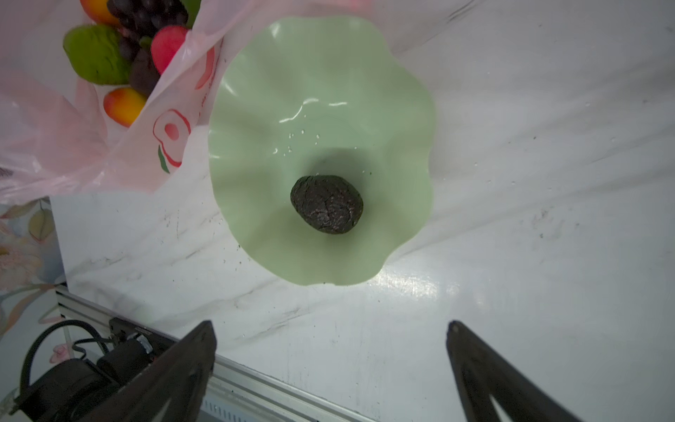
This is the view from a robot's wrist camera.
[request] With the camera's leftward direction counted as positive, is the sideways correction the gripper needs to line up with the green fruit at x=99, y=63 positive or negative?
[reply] positive
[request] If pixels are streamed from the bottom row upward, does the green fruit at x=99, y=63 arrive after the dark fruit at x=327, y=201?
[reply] yes
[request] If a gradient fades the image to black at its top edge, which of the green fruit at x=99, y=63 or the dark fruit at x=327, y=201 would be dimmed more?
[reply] the green fruit
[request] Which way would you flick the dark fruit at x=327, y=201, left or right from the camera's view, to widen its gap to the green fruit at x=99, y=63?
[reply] right
